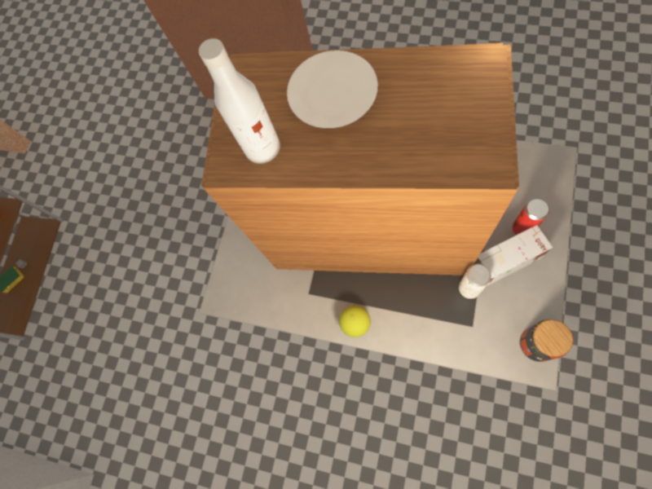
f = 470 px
At what distance from the camera does the bottle at [240, 105] appear? Answer in a sentence.
Answer: Looking through the camera, the bottle at [240, 105] is about 0.63 m away.
Farther one, the can at [474, 280] or the surface at [181, 172]? Answer in a sentence.
Answer: Measured from the camera, the farther of the can at [474, 280] and the surface at [181, 172] is the surface at [181, 172].
How far is the surface at [626, 353] from me, looking through this camera? Answer in a sentence.
Answer: Seen from the camera, the surface at [626, 353] lies at a depth of 1.77 m.
In terms of depth, which comes first from the camera: the surface at [150, 196] or the jar at [546, 341]? Answer in a sentence.
Answer: Comparing the surface at [150, 196] with the jar at [546, 341], the nearer to the camera is the jar at [546, 341].
At what distance from the camera does the surface at [144, 323] appear? Answer in a sentence.
Answer: The depth of the surface at [144, 323] is 2.07 m.
Find the distance between the plate at [332, 89] and the camera. Answer in a sentence.
Answer: From the lens, the plate at [332, 89] is about 0.79 m away.
What depth would a depth sensor at the camera report for the surface at [194, 42]? Answer in a sentence.
Answer: From the viewpoint of this photo, the surface at [194, 42] is 1.99 m away.
Tell me the distance from the viewpoint to the surface at [202, 160]. Answer in a sentence.
Answer: Along the camera's viewing axis, the surface at [202, 160] is 2.29 m out.
